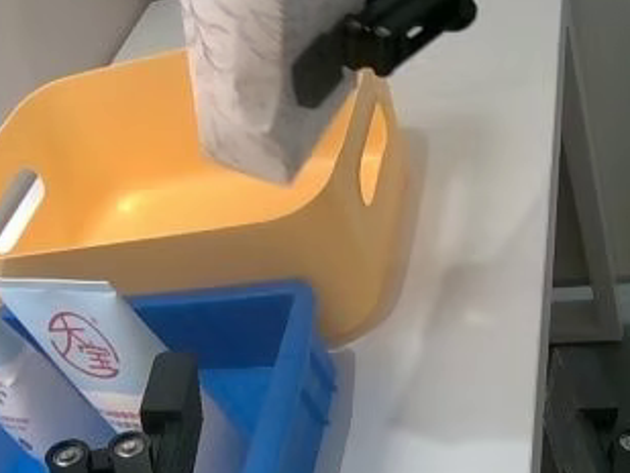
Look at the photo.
Which one's nearer, the point at (435,27) or the point at (398,200)? Answer in a sentence.

Of the point at (435,27) and the point at (398,200), the one in front from the camera's view is the point at (435,27).

Which one's nearer, the point at (174,261) or the point at (37,166)? Answer in a sentence.

Of the point at (174,261) and the point at (37,166), the one in front from the camera's view is the point at (174,261).

Which one's nearer, the point at (168,257) or the point at (208,43)? Answer in a sentence.

Of the point at (168,257) and the point at (208,43), the one in front from the camera's view is the point at (208,43).

What's the distance to the point at (628,310) from the camera position in millimeters? Answer in a sentence.

Along the camera's viewing axis, the point at (628,310) is 1282 mm out.

How far is it from the point at (174,261) over to the point at (628,310) in millimeters? Answer in a sentence.

From the point at (174,261) to the point at (628,310) it is 1013 mm.

